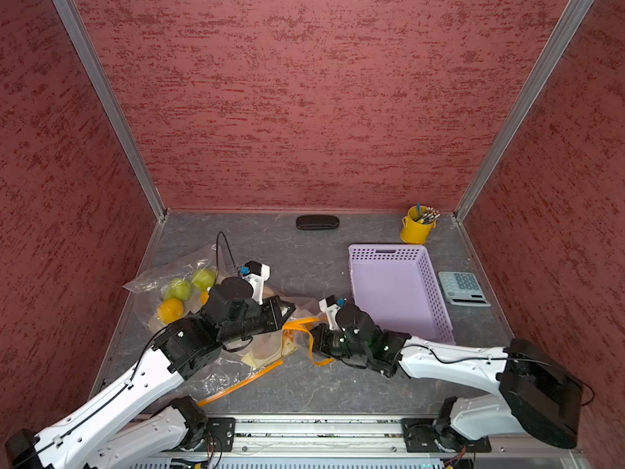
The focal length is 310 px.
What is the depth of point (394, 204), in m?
1.229
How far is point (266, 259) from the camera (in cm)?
109.1
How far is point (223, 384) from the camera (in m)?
0.820
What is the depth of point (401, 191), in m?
1.177
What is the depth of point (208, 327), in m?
0.531
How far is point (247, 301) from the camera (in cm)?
52.7
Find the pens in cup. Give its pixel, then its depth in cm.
(425, 215), 99.7 cm
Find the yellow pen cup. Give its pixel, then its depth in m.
(416, 227), 1.075 m
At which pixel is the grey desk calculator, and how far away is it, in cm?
(460, 288), 100.1 cm
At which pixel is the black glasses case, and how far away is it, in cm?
(308, 221), 118.1 cm
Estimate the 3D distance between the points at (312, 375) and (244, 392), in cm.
18.5
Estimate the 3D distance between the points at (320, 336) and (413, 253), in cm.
50.3
